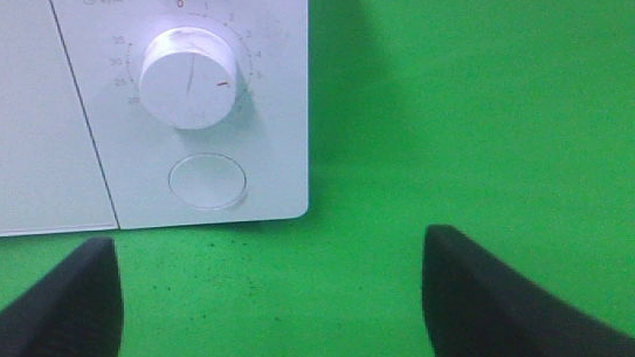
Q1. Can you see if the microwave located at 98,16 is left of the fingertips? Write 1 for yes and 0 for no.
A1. 1

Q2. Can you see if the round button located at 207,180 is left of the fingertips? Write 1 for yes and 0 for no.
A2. 1

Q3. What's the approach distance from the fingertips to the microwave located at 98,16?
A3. approximately 12 centimeters

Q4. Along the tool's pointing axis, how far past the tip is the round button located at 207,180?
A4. approximately 14 centimeters

